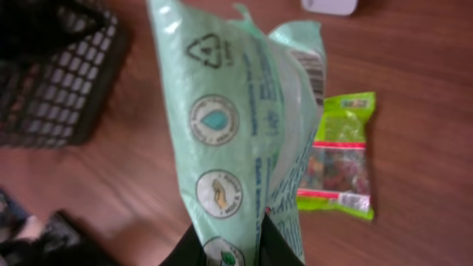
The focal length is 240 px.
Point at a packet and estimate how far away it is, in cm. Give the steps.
Location: (334, 188)
Endpoints: (335, 209), (336, 96)
Size in pixels = √((336 − 335)² + (209 − 96)²) = 113 px
Actual size ≈ 16.8 cm
Depth = focal length × actual size / size in pixels = 240 × 16.8 / 113 = 35.7 cm
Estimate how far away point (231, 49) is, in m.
0.070
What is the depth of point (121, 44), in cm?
57.7
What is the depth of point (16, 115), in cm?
43.6
